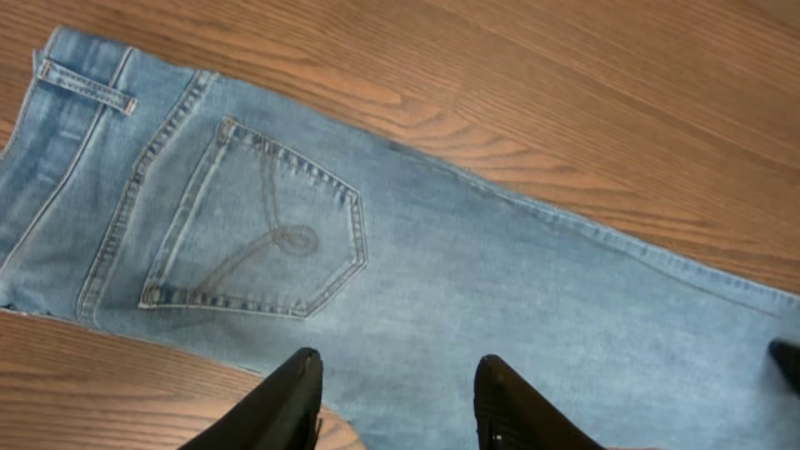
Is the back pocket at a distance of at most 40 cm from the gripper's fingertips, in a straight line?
yes
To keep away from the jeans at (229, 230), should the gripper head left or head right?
right
